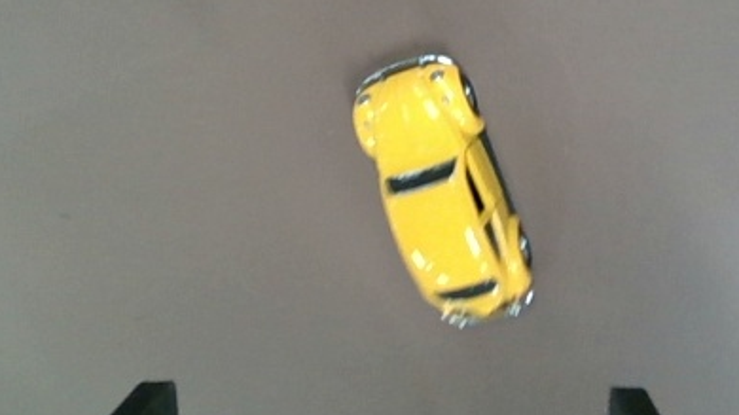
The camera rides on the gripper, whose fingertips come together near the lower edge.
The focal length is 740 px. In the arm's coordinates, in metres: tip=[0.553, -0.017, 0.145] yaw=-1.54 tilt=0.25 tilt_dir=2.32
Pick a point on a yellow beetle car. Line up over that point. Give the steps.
Yellow beetle car: pixel (453, 218)
Spot straight below the gripper: (473, 211)
Offset right in the image: about -0.008 m
Offset up in the image: about -0.003 m
Image right, in the arm's axes = (cos(yaw), sin(yaw)) = (cos(-1.54), sin(-1.54)) = (0.031, -1.000)
Image up, in the arm's axes = (-sin(yaw), cos(yaw)) = (1.000, 0.031)
Move = offset right * image right + offset up * image up = -0.008 * (0.031, -1.000) + (-0.003) * (1.000, 0.031) = (-0.003, 0.008) m
Target = tip + move = (0.553, -0.017) + (-0.003, 0.008) = (0.550, -0.009) m
Length of the move = sqrt((-0.003)^2 + 0.008^2) = 0.009 m
Lined up already (within 0.02 m)? 0.009 < 0.02, so yes
